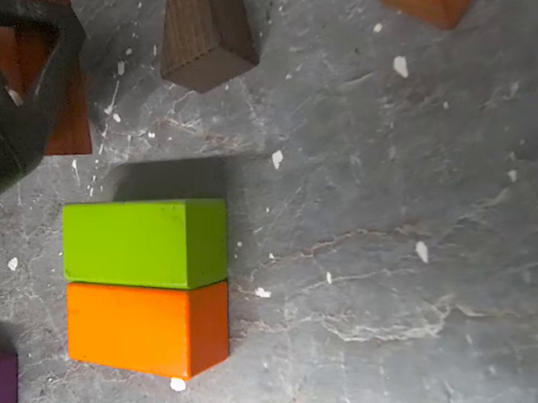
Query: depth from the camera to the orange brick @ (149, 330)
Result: 0.187 m
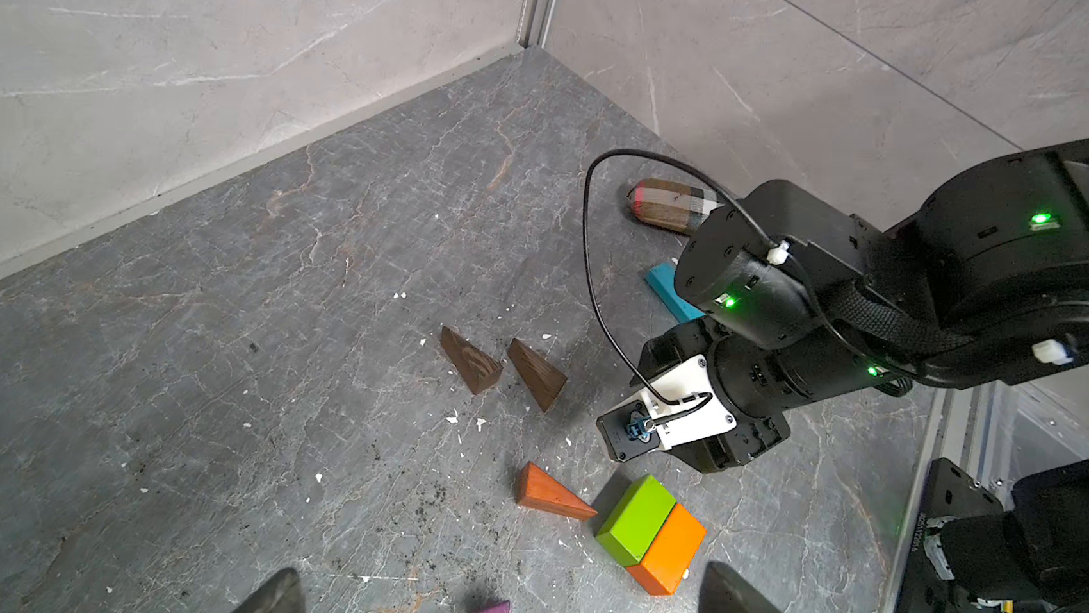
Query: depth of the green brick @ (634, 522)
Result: 0.329 m
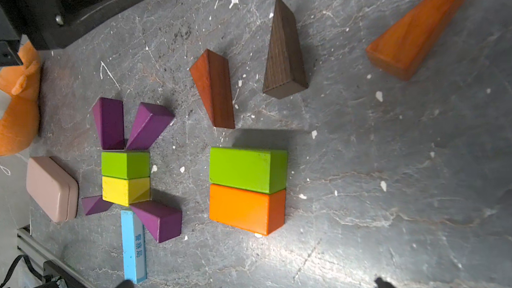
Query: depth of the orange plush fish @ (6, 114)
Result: 0.445 m
